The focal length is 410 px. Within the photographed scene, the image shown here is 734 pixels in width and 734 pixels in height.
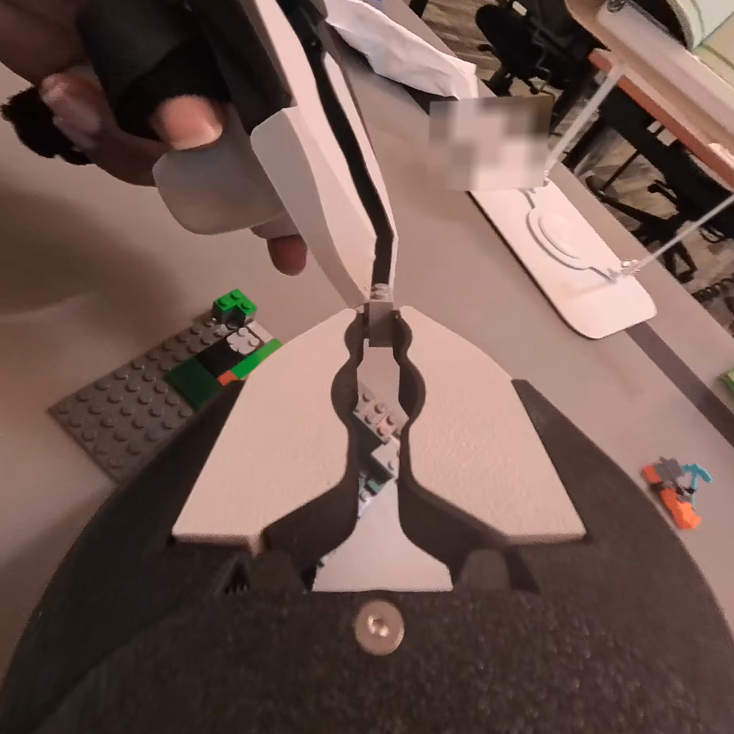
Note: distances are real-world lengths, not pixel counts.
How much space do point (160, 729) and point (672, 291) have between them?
23.68 inches

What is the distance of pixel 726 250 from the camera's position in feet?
9.44

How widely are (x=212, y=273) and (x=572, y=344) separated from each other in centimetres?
28.9

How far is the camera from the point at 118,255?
0.728 ft

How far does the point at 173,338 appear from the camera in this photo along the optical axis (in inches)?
8.30

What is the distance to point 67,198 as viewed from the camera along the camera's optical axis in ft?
0.74

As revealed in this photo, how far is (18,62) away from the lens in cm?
13.4

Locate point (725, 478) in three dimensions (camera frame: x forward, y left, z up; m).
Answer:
(0.337, -0.296, -0.090)

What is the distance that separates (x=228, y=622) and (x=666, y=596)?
5.8 centimetres

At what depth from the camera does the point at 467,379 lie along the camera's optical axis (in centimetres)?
9.6

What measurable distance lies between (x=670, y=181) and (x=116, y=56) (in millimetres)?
1853

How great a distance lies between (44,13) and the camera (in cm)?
11.8

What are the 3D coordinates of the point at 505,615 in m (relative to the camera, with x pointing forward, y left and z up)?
(0.052, -0.017, -0.030)

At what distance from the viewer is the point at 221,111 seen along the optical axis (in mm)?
108

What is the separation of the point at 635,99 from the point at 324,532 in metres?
1.81

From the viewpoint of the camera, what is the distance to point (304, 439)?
8.1cm

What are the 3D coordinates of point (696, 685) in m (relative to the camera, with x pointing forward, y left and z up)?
(0.050, -0.039, -0.037)

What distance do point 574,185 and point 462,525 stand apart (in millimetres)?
596
